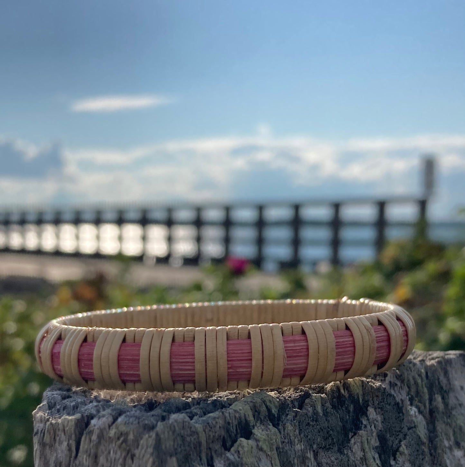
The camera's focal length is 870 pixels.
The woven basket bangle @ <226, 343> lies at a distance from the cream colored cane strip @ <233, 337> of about 0.2 cm.
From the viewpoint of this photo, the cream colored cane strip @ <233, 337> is 15.8 cm away.
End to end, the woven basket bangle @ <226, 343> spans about 7.0 cm.
